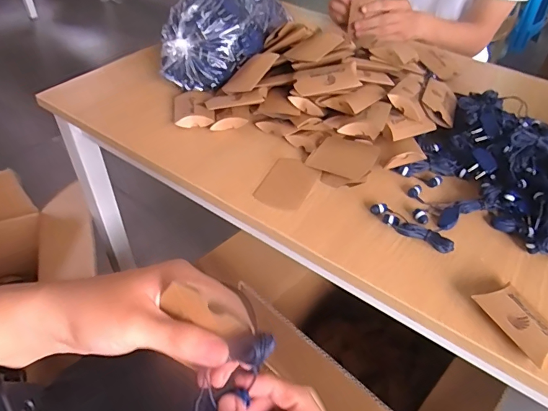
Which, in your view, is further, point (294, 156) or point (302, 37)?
point (302, 37)

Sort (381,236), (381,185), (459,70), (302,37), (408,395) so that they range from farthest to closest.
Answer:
(408,395)
(459,70)
(302,37)
(381,185)
(381,236)

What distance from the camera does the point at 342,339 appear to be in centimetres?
98.4

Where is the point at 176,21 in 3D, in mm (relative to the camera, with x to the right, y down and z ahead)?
(-136, -256, 584)

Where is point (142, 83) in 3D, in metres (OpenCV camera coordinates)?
(-0.203, -0.188, 0.651)

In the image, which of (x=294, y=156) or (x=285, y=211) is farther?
(x=294, y=156)

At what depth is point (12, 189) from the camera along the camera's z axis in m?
0.835

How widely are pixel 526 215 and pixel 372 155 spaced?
0.580ft

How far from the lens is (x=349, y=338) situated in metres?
0.973

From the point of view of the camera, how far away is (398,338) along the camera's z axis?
36.16 inches

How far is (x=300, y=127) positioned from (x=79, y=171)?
39.9cm

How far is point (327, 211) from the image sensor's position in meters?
0.475

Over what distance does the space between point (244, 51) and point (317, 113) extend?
15.2cm

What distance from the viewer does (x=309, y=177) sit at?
20.23 inches

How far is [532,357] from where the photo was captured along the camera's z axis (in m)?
0.349

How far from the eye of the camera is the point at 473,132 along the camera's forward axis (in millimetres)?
528

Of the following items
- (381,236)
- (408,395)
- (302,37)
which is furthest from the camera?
(408,395)

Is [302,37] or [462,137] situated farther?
[302,37]

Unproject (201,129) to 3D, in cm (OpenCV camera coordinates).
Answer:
(-9.9, -10.5, 57.6)

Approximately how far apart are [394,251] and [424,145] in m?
0.190

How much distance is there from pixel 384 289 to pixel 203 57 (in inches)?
15.98

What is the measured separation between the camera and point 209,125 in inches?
22.67

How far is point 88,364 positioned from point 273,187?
291 mm
